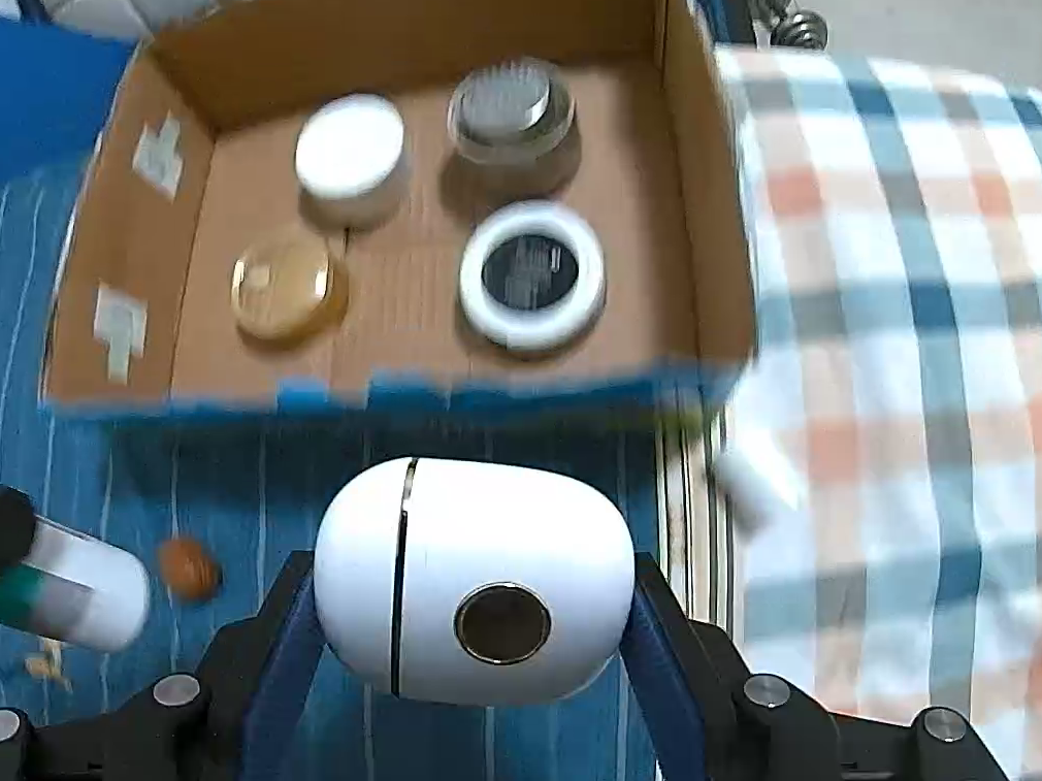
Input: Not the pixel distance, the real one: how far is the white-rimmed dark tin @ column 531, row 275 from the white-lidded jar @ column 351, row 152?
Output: 13.2 centimetres.
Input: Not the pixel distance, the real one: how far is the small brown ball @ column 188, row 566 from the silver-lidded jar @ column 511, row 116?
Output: 30.1 centimetres.
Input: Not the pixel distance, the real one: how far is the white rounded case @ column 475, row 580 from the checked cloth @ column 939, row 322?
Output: 31.5 centimetres.
